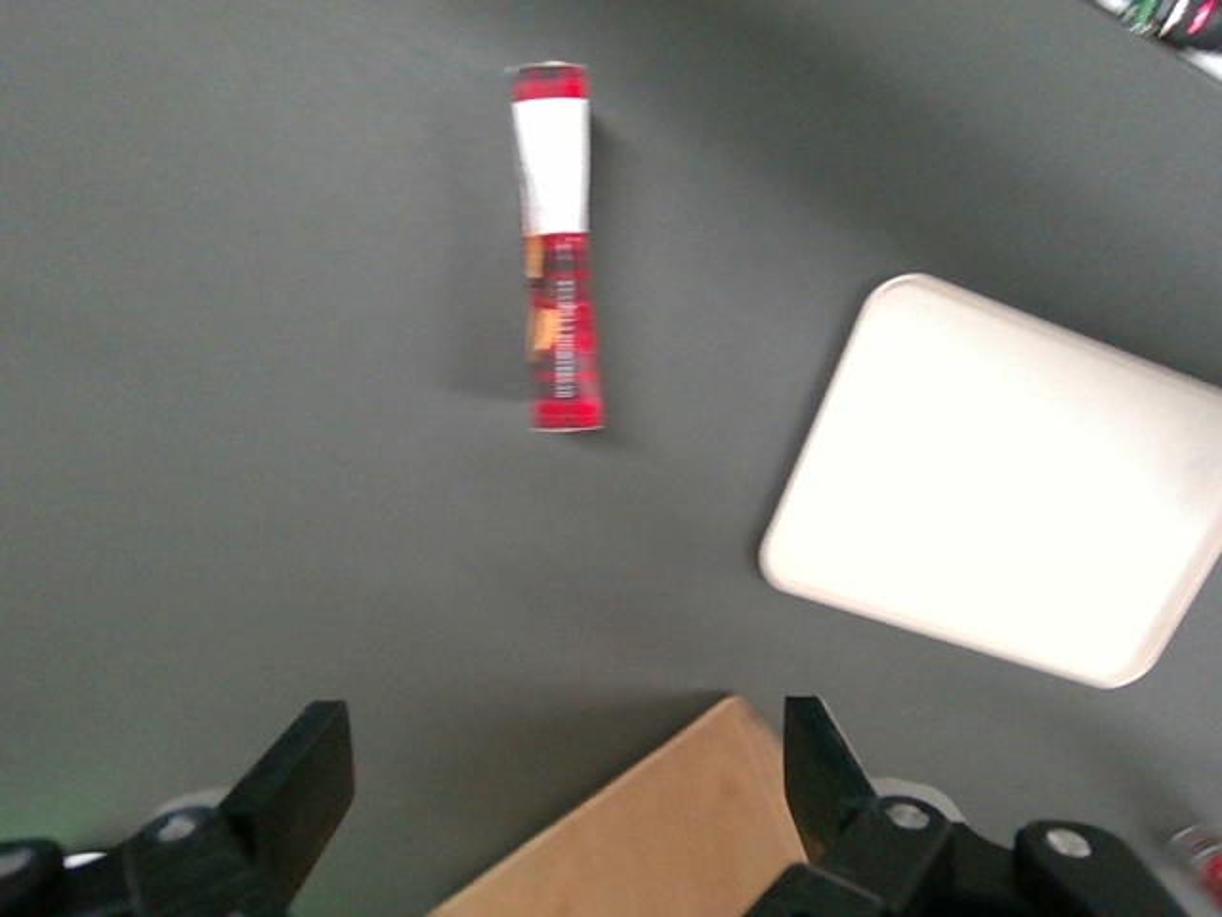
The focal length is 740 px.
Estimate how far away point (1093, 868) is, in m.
0.09
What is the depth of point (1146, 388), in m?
0.59
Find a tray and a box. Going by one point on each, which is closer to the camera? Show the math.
Tray: at (1012, 478), depth ≈ 60.4 cm
Box: at (556, 247), depth ≈ 43.4 cm
Depths: 43.4 < 60.4
Answer: box
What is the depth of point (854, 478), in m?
0.59
